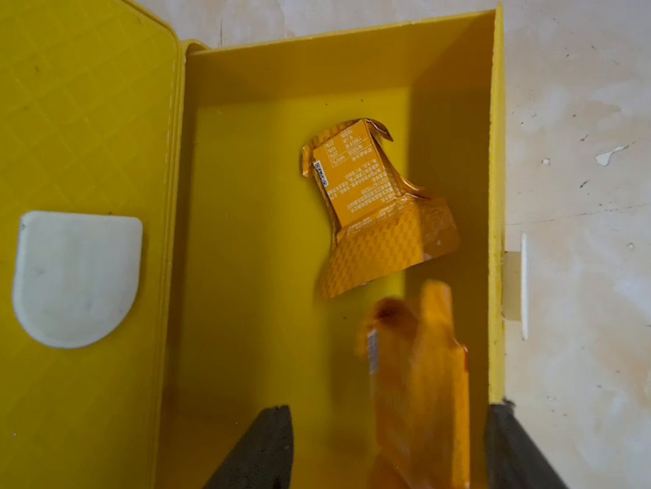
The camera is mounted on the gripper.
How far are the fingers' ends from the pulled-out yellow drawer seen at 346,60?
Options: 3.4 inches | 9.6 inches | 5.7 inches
5.7 inches
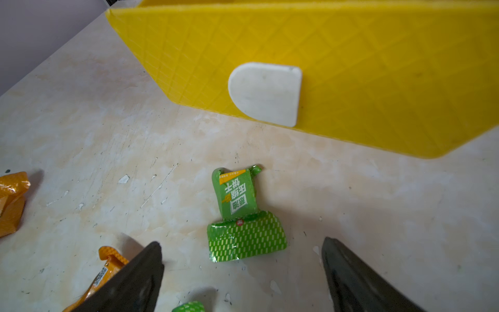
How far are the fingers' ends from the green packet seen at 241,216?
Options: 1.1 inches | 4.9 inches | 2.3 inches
2.3 inches
